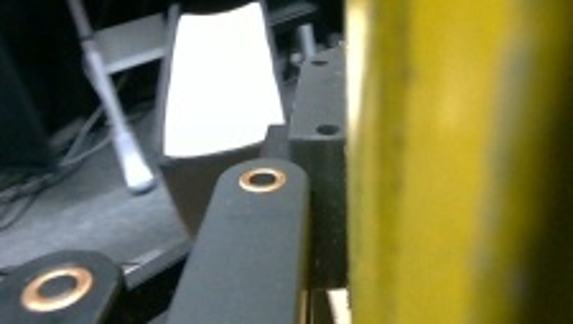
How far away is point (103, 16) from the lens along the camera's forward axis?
1.892 meters

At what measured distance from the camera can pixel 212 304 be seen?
68mm

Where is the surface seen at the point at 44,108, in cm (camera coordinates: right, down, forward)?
(-70.1, -16.2, 170.6)

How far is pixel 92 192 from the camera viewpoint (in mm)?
1765

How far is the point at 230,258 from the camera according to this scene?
7.4 cm

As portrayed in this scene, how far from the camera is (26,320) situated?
0.071 metres

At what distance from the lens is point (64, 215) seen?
169.0 cm

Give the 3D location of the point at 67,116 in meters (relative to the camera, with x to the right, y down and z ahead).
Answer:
(-0.732, -0.162, 1.964)

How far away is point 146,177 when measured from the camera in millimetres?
1725

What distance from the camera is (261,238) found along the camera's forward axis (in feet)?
0.255

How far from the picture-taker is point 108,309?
0.233 ft

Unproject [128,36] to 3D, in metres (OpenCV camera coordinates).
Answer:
(-0.511, -0.413, 1.854)
